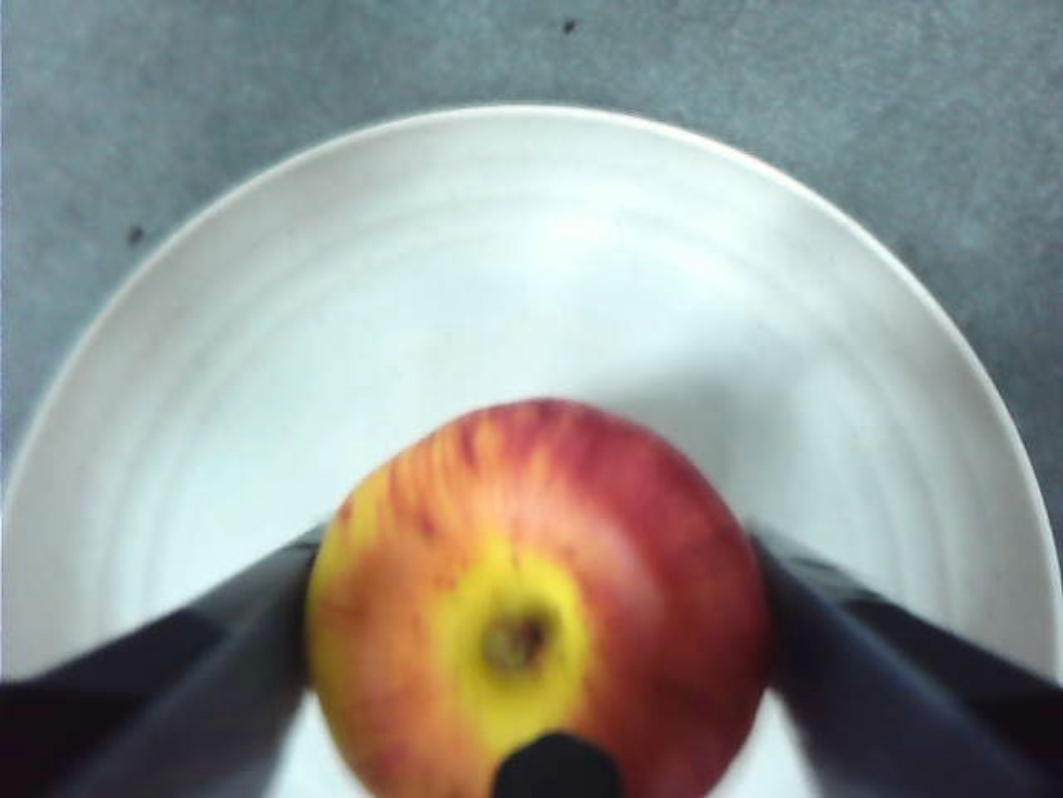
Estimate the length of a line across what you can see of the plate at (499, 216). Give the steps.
Real span ≈ 20.8 cm
Opposite edges: (47, 390), (997, 393)
Span in the image = √((997 − 47)² + (393 − 390)²) = 950 px
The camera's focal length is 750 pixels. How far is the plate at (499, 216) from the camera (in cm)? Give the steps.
Depth = focal length × real span / span in the image = 750 × 20.8 / 950 = 16.4 cm
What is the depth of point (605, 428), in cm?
10.6
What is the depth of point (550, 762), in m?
0.073
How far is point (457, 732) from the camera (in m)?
0.090
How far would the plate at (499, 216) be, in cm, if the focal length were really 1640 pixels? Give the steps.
Depth = focal length × real span / span in the image = 1640 × 20.8 / 950 = 35.9 cm
